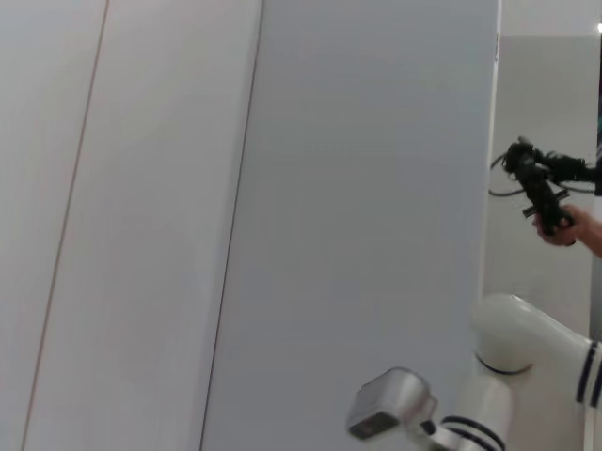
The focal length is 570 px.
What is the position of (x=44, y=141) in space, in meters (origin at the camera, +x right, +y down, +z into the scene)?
(-0.228, -0.080, 0.529)

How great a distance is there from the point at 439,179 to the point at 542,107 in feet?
4.07

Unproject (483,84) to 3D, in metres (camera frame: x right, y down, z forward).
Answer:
(0.281, -0.217, 0.864)

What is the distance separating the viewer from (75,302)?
584mm

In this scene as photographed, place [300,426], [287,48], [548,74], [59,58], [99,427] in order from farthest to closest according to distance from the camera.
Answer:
1. [548,74]
2. [287,48]
3. [300,426]
4. [99,427]
5. [59,58]

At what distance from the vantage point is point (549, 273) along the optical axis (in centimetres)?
174.9

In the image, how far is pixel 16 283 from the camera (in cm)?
50.7

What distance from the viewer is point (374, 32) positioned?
936 mm

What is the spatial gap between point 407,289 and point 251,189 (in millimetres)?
302

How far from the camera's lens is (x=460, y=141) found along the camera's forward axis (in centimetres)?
85.8

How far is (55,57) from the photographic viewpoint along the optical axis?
53.6 cm

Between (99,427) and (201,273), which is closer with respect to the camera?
(99,427)

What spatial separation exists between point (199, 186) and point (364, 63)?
13.39 inches

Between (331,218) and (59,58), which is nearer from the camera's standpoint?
(59,58)

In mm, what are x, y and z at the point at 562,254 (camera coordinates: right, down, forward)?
(811, 78, 1749)

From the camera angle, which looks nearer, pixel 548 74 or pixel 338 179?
pixel 338 179

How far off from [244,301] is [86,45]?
1.521ft

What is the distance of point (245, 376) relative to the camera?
88.3 centimetres

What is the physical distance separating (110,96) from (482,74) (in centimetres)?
54.6

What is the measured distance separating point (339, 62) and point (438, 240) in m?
0.34

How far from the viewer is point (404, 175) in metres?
0.87

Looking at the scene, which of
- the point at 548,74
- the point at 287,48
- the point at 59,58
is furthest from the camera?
the point at 548,74

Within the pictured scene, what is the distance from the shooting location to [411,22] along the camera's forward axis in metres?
0.92
